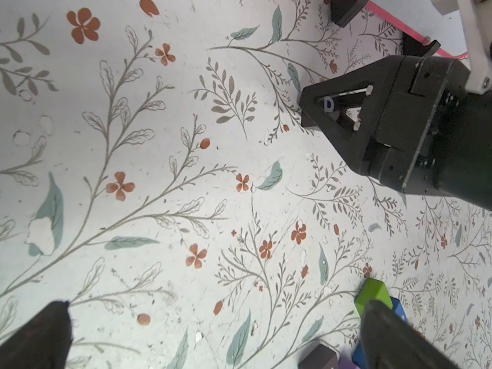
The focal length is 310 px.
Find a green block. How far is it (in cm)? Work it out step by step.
Pixel: (376, 287)
Opposite edges: (354, 300), (387, 292)
Span in the image = √((387 − 354)² + (300 − 292)²) = 34 px
Real span ≈ 3.1 cm
Depth = focal length × real span / span in the image = 310 × 3.1 / 34 = 28.3 cm
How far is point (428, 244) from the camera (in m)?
0.370
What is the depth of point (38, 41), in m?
0.145
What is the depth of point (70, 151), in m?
0.151
